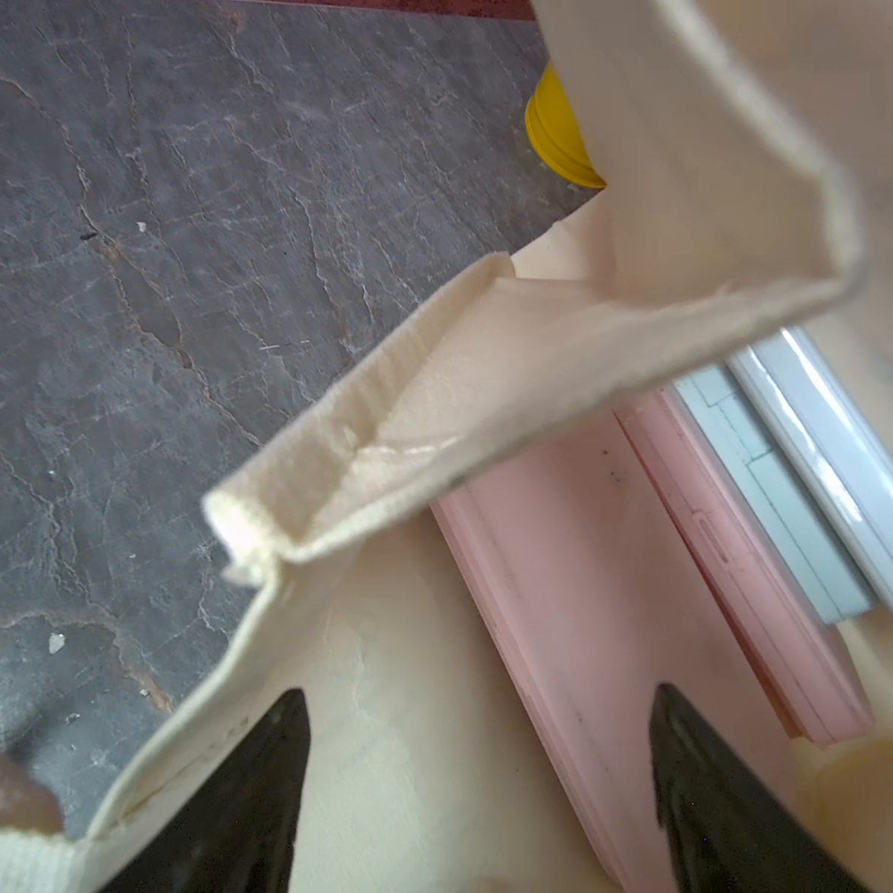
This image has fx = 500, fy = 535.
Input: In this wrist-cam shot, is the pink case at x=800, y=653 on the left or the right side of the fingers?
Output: right
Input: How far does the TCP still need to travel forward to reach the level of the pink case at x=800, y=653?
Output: 111 mm
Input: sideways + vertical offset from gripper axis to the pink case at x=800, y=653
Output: right by 156 mm, then down by 105 mm
